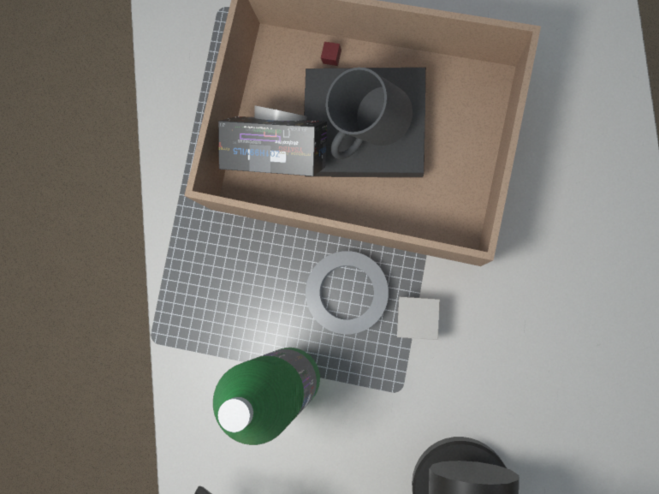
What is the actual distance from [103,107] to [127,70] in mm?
121

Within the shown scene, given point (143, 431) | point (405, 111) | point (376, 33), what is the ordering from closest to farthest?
1. point (405, 111)
2. point (376, 33)
3. point (143, 431)

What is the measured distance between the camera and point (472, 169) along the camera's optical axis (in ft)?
2.965

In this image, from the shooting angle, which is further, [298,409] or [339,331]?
[339,331]

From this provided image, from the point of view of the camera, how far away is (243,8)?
34.28 inches

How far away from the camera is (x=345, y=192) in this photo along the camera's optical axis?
921mm

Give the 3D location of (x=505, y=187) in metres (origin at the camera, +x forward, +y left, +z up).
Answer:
(0.781, -0.216, 0.074)

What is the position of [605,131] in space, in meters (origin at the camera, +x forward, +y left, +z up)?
(0.892, -0.387, 0.162)

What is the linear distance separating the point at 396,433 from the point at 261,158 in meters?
0.420

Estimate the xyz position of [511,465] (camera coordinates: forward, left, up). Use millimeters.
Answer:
(865, -247, -296)

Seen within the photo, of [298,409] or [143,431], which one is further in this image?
[143,431]

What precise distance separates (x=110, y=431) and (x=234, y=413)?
1.179 meters

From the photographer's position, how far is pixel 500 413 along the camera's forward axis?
873 millimetres

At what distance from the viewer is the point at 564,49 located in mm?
909

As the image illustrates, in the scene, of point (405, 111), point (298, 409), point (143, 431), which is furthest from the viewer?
point (143, 431)

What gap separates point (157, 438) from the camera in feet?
3.020

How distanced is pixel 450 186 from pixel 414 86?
0.148 metres

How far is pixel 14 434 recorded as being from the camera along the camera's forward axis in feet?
5.442

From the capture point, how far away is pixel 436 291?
897 millimetres

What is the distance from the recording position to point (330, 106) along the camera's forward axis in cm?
81.4

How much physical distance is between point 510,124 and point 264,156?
1.052ft

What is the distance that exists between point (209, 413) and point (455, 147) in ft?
1.711
